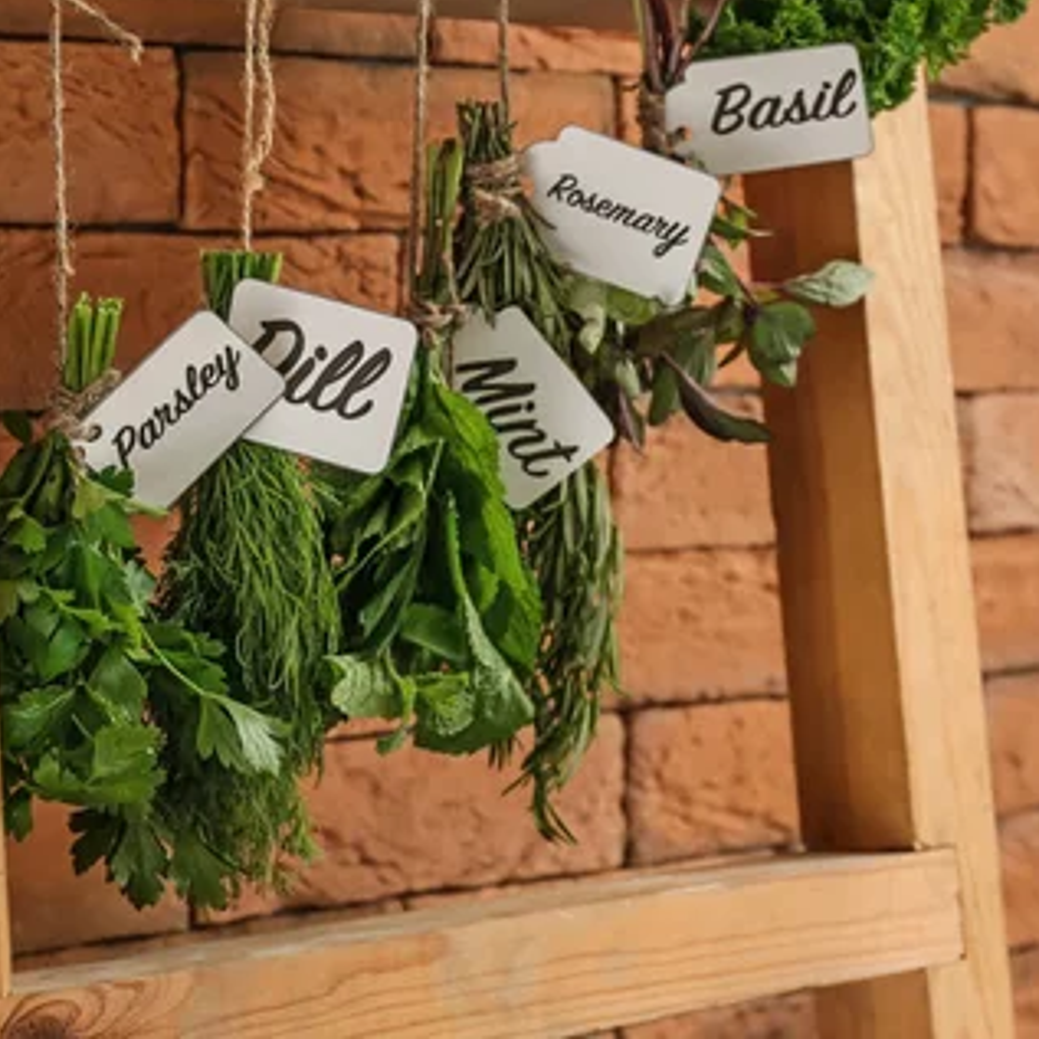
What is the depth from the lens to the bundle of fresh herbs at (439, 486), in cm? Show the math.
Opposite edges: (439, 147), (454, 755)
Real span across the view ≈ 26.5 cm
Span in pixels = √((454 - 439)² + (755 - 147)²) = 608 px
Focal length ≈ 2300 px
Distance = focal length · real span / span in pixels = 2300 · 26.5 / 608 = 100.2 cm
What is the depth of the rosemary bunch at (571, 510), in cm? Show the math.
Opposite edges: (483, 100), (571, 836)
Real span across the view ≈ 34.7 cm
Span in pixels = √((571 - 483)² + (836 - 100)²) = 741 px
Distance = focal length · real span / span in pixels = 2300 · 34.7 / 741 = 107.7 cm
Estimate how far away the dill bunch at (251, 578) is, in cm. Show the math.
Opposite edges: (230, 251), (226, 908)
Real span across the view ≈ 27.6 cm
Span in pixels = √((230 - 226)² + (908 - 251)²) = 657 px
Distance = focal length · real span / span in pixels = 2300 · 27.6 / 657 = 96.6 cm
